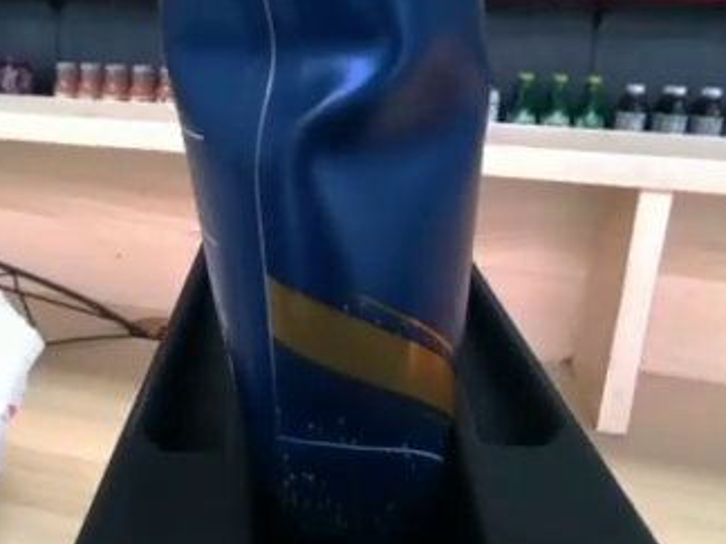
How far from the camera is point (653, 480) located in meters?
0.44

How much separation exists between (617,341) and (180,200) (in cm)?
34.0

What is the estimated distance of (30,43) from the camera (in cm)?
184.3

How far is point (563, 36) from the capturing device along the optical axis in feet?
6.28

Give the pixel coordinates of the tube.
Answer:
[332,126]

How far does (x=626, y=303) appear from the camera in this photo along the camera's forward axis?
0.47 metres

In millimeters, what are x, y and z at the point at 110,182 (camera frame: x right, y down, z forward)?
(-210, -74, 585)

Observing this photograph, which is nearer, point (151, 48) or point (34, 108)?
point (34, 108)

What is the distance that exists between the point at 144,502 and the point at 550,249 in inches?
20.30

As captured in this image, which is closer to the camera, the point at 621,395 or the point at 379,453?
the point at 379,453

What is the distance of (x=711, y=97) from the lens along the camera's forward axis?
1.71 metres

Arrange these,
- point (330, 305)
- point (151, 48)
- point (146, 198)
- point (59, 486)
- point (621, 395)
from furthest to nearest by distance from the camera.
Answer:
point (151, 48)
point (146, 198)
point (621, 395)
point (59, 486)
point (330, 305)

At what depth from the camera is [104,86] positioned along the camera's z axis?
1.73m

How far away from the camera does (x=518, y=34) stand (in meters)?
1.93

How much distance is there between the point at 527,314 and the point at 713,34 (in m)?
1.61

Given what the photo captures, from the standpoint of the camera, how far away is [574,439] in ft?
0.27

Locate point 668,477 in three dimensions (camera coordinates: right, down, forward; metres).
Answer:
(0.173, 0.118, 0.442)

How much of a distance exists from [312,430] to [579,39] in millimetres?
2010
